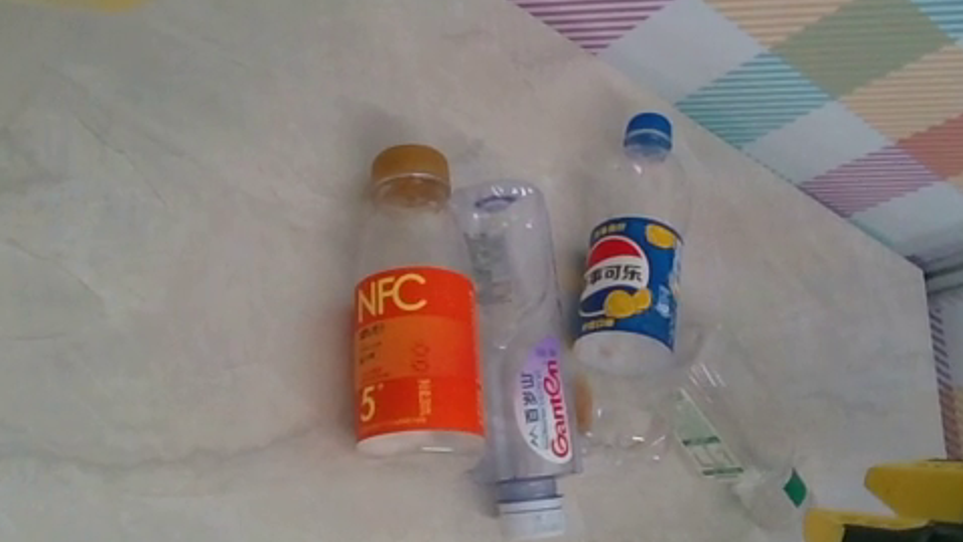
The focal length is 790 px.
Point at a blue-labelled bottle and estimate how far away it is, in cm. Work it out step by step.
Pixel: (631, 297)
Edges: (588, 241), (682, 247)
Apparent span = √((682 - 588)² + (247 - 241)²) = 94 px
Real span ≈ 5.6 cm
Distance = focal length · real span / apparent span = 790 · 5.6 / 94 = 47.1 cm
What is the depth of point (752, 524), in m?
0.542
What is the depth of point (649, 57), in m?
0.581
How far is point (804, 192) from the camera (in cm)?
73.2
